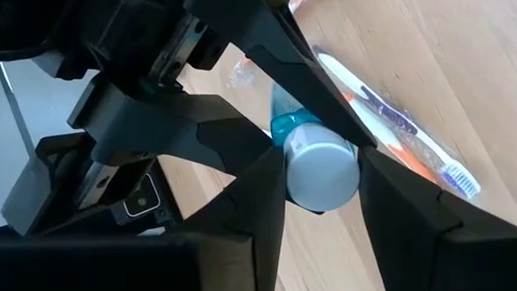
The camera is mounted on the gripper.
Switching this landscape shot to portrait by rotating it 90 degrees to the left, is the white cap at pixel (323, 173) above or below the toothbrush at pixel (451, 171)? Below
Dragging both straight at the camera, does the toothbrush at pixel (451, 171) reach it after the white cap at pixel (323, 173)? Yes
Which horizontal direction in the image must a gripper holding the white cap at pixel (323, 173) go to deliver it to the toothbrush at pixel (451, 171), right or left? Right
